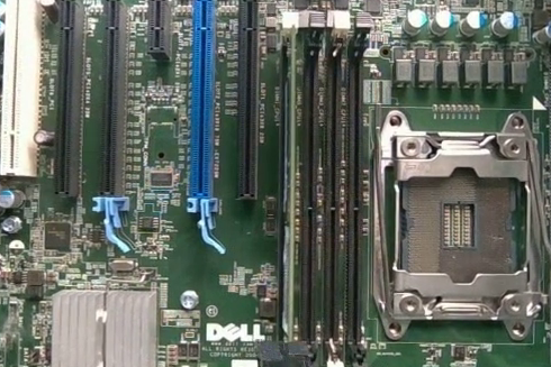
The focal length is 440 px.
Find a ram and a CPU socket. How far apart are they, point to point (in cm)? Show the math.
Ram: at (290, 183), depth ~ 19.9 cm
CPU socket: at (461, 220), depth ~ 20.1 cm
Difference in the image plane ~ 8.0 cm
Depth difference = 20.1 - 19.9 = 0.2 cm
Total distance = sqrt(difference in the image plane**2 + depth difference**2) = sqrt(8.0**2 + 0.2**2) = 8.0 cm
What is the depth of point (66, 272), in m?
0.204
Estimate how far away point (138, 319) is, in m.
0.195
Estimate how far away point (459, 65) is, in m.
0.203
